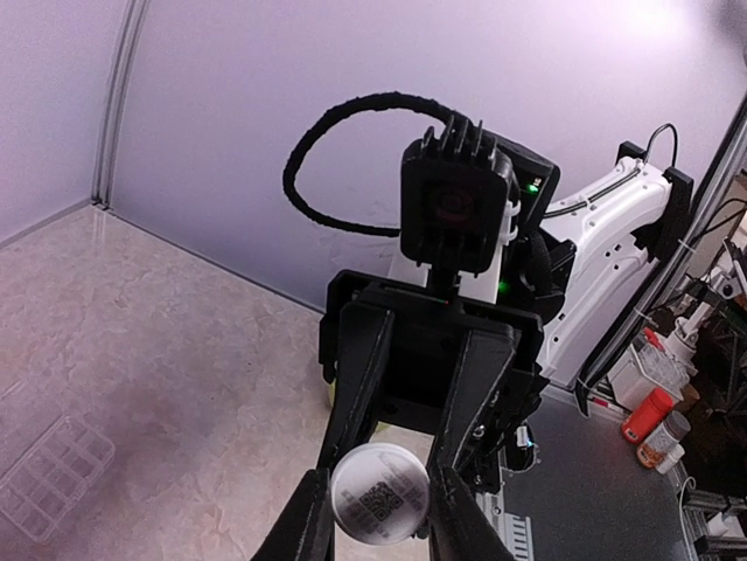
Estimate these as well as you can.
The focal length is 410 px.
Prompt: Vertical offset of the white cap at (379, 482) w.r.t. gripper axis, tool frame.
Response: Up: 1.1 cm.

